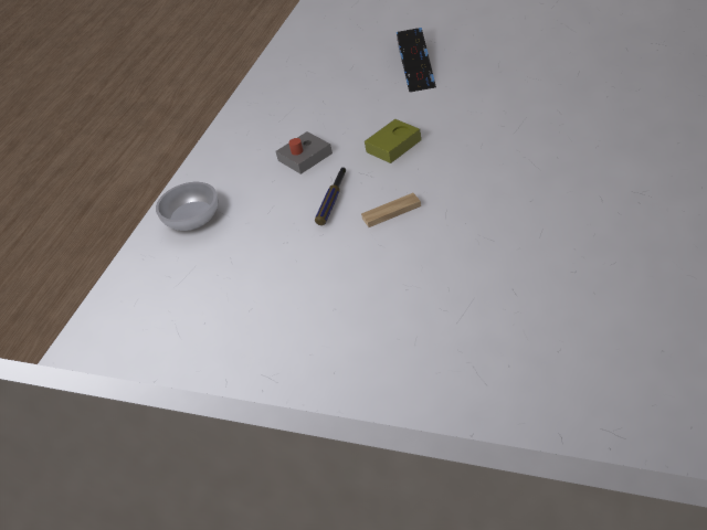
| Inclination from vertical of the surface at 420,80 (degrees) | 80 |
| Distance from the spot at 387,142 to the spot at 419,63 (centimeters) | 23.8 |
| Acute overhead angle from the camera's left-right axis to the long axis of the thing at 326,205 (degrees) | 74 |
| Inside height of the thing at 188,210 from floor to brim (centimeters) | 2.5 |
